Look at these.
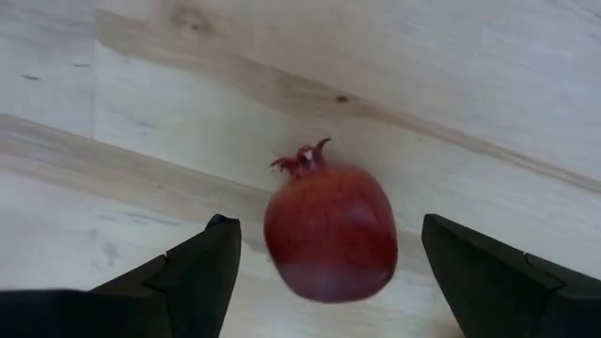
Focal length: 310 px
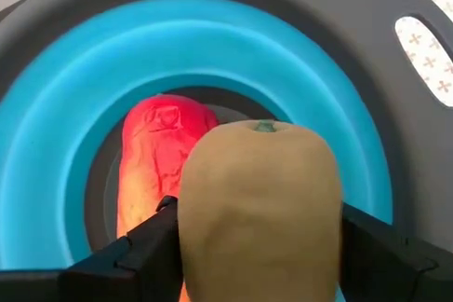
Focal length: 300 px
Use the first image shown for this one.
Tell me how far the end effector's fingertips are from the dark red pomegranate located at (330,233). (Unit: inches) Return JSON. {"value_in": 0.6}
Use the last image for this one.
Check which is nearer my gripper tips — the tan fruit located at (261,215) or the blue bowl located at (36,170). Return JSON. {"value": "tan fruit"}
